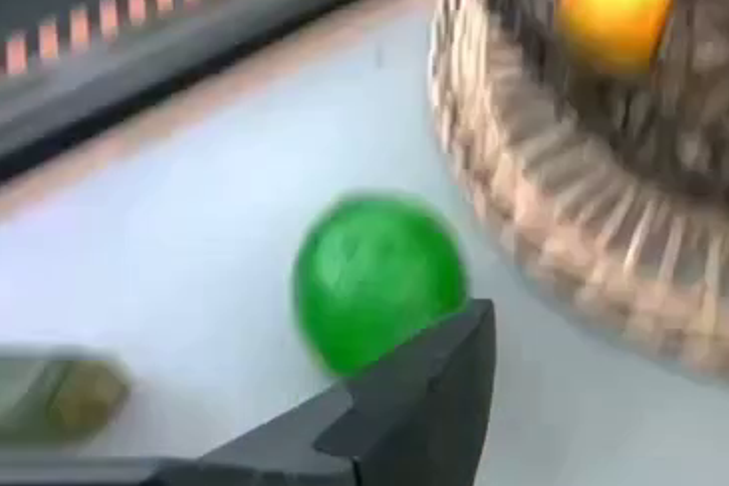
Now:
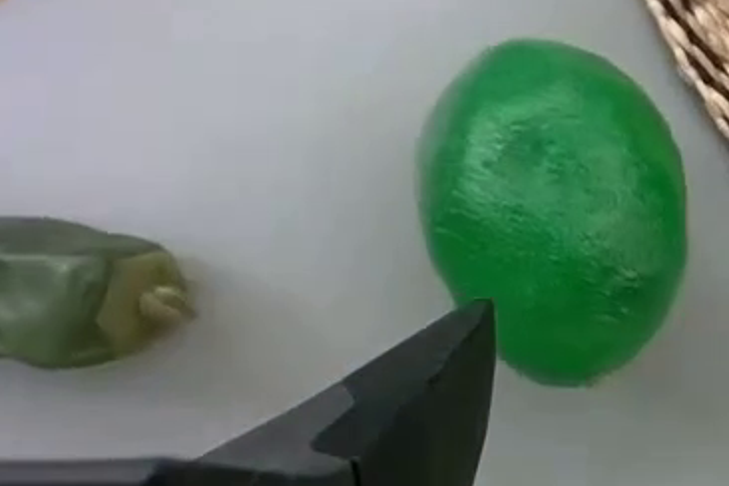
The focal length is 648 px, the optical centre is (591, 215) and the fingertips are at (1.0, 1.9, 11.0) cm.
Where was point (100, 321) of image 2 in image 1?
[56, 405]
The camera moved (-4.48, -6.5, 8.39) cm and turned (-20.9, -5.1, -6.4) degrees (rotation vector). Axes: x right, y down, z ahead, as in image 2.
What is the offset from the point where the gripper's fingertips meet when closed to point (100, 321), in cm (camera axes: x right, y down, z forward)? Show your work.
Same point in image 1: (56, 405)
Lens distortion: small
With the camera's turn undone = (56, 405) rotated by (20.9, 5.1, 6.4) degrees = (153, 107)
Shift in y = 107 - 321 = -214 px
Pixels from centre = 107 - 215 = -108 px
Depth = (focal length * move down - pixels from centre * move ahead) / shift = (648 * (-6.5) - (-108) * 8.39) / (-214) = (-4212 - (-906.12)) / (-214) = -3305.88 / (-214) = 15.4 cm
Right of the camera ~ -11.8 cm
Down from the camera ~ 2.6 cm
From the fingertips = (right, down, depth) - fingertips = (-11.8, 2.6, 15.4) - (1.0, 1.9, 11.0) = (-12.8, 0.7, 4.4) cm
Would closing now pinch that exact spot? no
